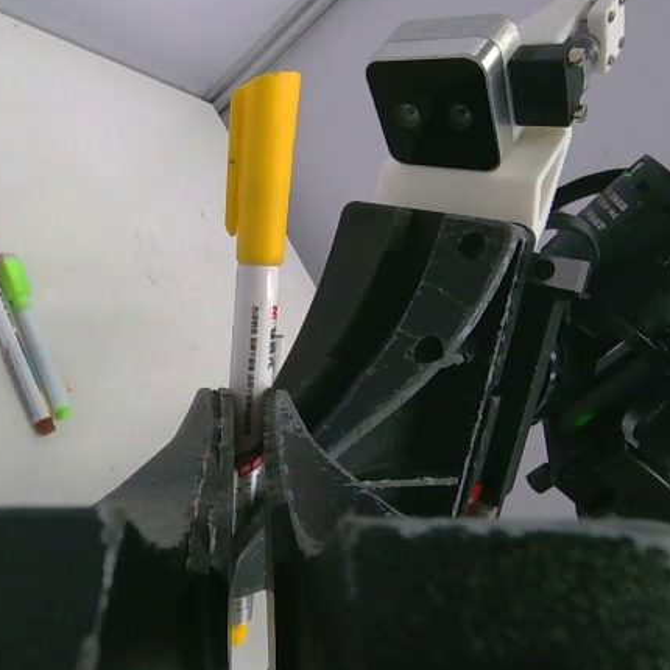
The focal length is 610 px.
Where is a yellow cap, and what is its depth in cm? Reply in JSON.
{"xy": [267, 103], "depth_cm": 12.9}
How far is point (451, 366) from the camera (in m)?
0.180
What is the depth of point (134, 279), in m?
0.487
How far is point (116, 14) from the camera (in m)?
0.650
